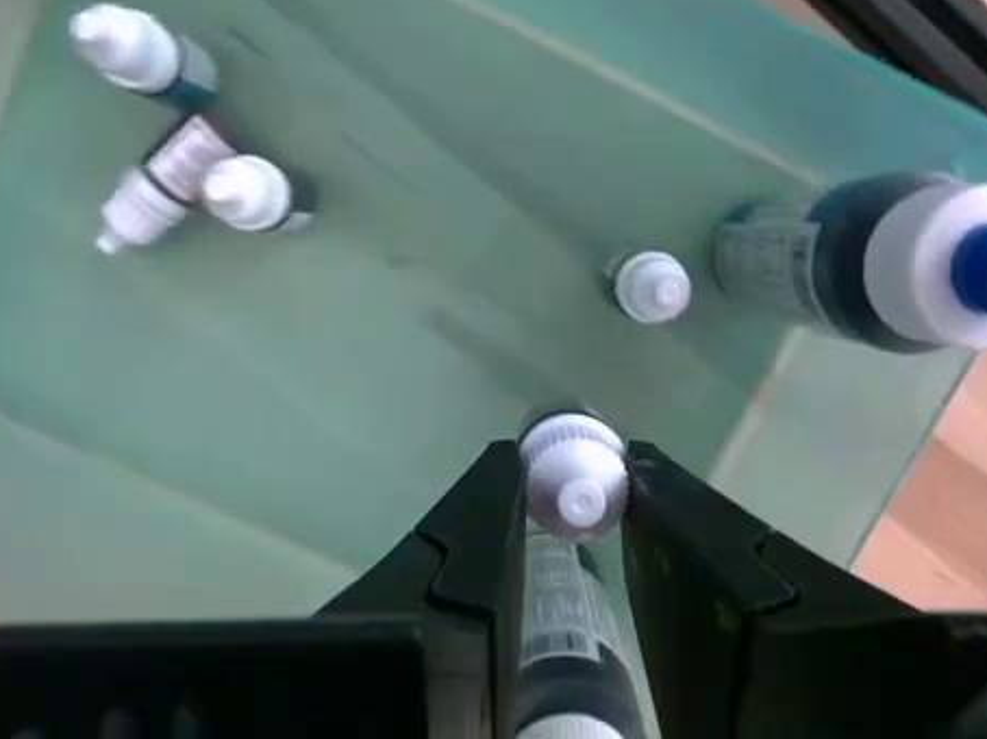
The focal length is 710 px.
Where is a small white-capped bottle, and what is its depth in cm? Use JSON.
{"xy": [142, 57], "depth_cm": 16.5}
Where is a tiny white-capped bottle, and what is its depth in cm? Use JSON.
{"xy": [157, 194], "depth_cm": 18.8}
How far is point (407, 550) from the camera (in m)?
0.07
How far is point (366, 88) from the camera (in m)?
0.20
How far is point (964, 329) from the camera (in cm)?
11.3
